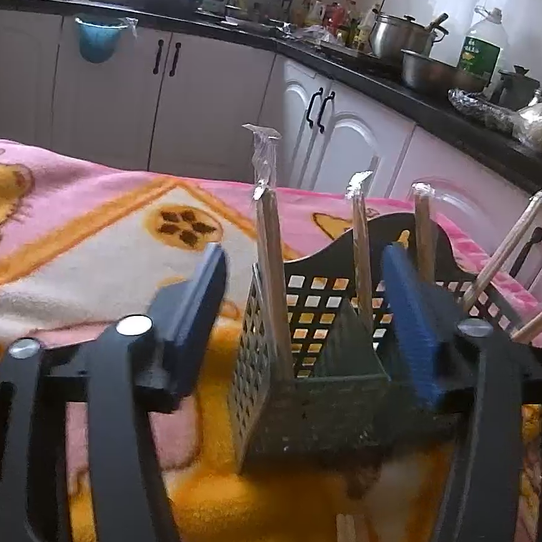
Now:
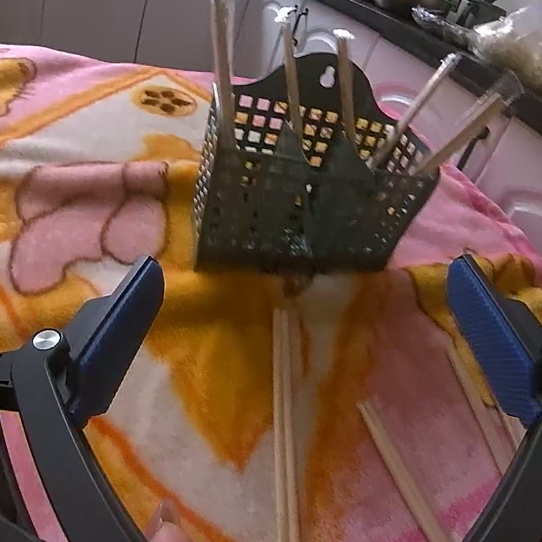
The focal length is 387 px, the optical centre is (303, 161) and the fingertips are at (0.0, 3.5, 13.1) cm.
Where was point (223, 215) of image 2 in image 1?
[276, 431]
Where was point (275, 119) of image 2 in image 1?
[333, 298]
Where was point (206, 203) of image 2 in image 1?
[256, 423]
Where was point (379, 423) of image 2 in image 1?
out of view
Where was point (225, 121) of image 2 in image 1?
[281, 345]
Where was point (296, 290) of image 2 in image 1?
[361, 490]
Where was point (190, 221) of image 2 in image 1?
[227, 409]
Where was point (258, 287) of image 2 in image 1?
[317, 490]
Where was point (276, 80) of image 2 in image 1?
[338, 253]
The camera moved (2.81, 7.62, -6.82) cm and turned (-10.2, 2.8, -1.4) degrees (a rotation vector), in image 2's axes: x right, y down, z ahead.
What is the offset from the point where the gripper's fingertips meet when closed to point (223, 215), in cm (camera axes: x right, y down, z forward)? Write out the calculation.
Match in image 1: (276, 431)
Lens distortion: too large to triangulate
Depth by eye ≈ 26.1 cm
Right of the camera = (x - centre x) * depth / focal length = (223 - 303) * 26.1 / 387 = -5.4 cm
Down from the camera = (y - centre y) * depth / focal length = (215 - 161) * 26.1 / 387 = 3.6 cm
From the fingertips = (right, down, depth) - fingertips = (-5.4, 3.6, 26.1) - (0.0, 3.5, 13.1) = (-5.4, 0.1, 13.0) cm
Between the fingers? no
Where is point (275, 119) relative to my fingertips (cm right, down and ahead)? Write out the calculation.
Match in image 1: (333, 298)
Lens distortion: small
Corrected for the turn = (333, 298) rotated by (10.2, -2.8, 1.4) degrees = (311, 225)
Disparity in y = 225 - 119 = 106 px
Pixels from centre = 225 - 161 = 64 px
Depth = (focal length * move down - pixels from centre * move ahead) / disparity = (387 * 7.62 - 64 * (-6.82)) / 106 = (2948.94 - (-436.48)) / 106 = 3385.42 / 106 = 31.9 cm
Right of the camera = (x - centre x) * depth / focal length = (275 - 303) * 31.9 / 387 = -2.3 cm
Down from the camera = (y - centre y) * depth / focal length = (119 - 161) * 31.9 / 387 = -3.5 cm
From the fingertips = (right, down, depth) - fingertips = (-2.3, -3.5, 31.9) - (0.0, 3.5, 13.1) = (-2.3, -7.0, 18.8) cm
Between the fingers? no
